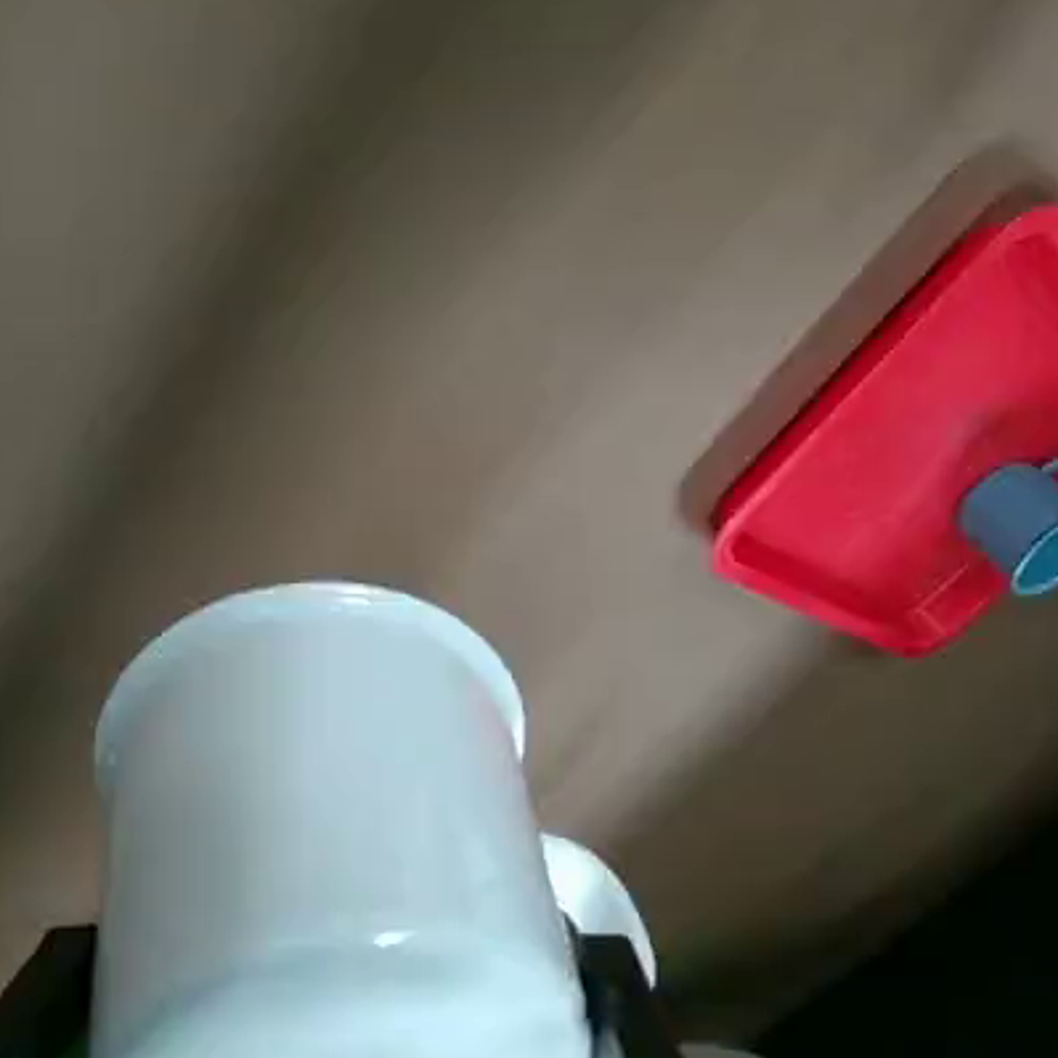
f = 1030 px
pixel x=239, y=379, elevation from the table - 0 mm
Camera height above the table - 400 mm
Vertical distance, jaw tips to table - 328 mm
